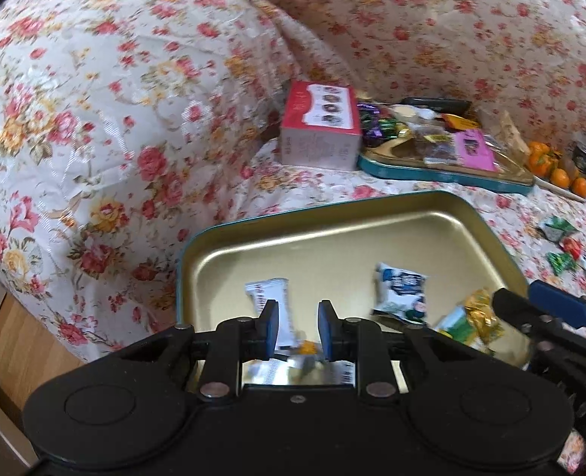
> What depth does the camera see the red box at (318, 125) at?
Roughly 32.2 cm from the viewpoint.
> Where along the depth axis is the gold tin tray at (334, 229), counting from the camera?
Maybe 28.7 cm.
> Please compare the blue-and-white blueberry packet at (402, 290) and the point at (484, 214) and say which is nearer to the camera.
the blue-and-white blueberry packet at (402, 290)
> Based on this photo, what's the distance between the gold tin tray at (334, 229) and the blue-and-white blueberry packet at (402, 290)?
I'd say 9.8 cm.
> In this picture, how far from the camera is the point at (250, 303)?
Depth: 23.9 cm.
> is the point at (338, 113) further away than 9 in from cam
Yes
